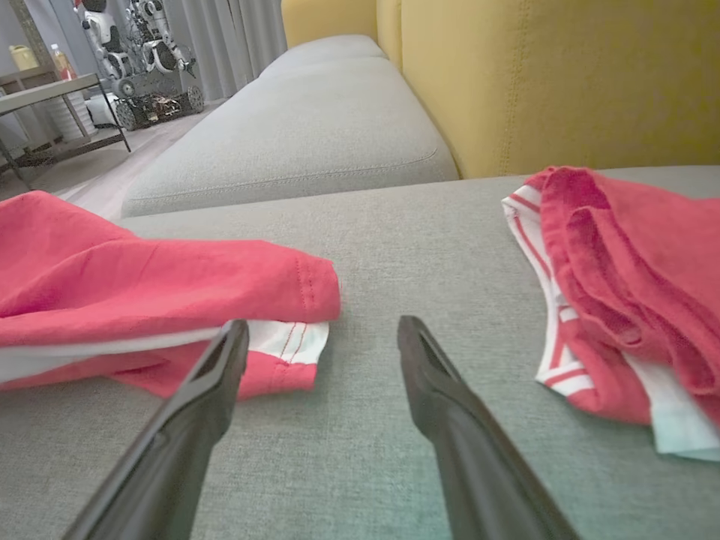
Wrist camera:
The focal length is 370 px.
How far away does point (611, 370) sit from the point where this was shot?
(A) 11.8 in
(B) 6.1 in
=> (B) 6.1 in
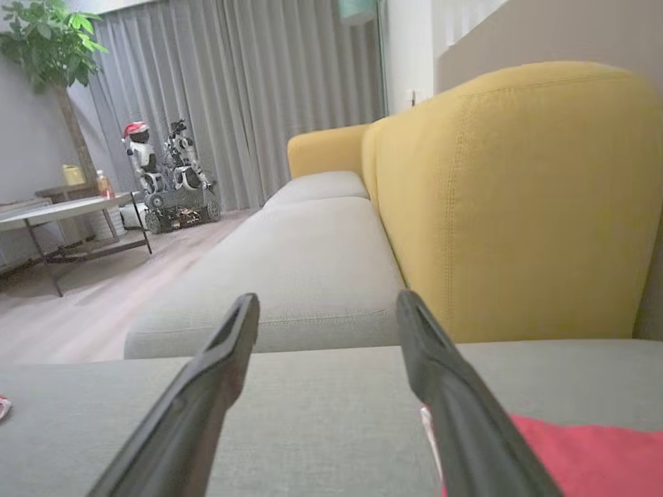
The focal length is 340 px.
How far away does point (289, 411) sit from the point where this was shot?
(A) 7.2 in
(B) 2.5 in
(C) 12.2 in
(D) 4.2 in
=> (C) 12.2 in
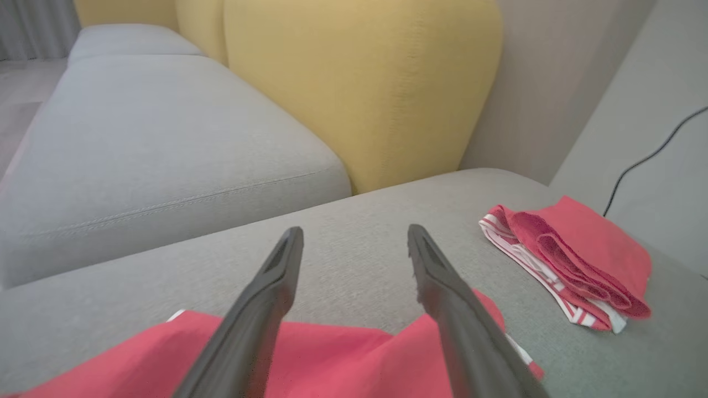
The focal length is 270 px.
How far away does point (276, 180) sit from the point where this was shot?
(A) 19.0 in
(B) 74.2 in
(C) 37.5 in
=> (A) 19.0 in
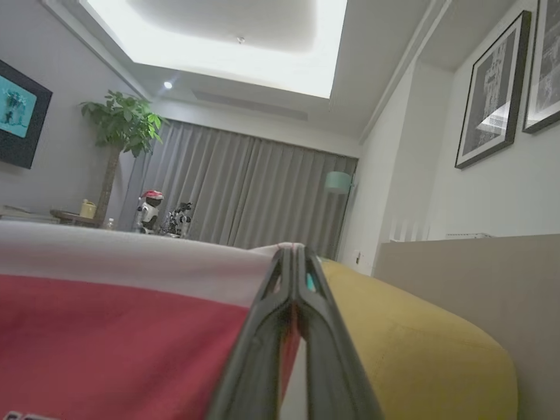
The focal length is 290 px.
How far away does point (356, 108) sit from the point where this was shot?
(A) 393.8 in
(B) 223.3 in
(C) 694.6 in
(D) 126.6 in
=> (D) 126.6 in
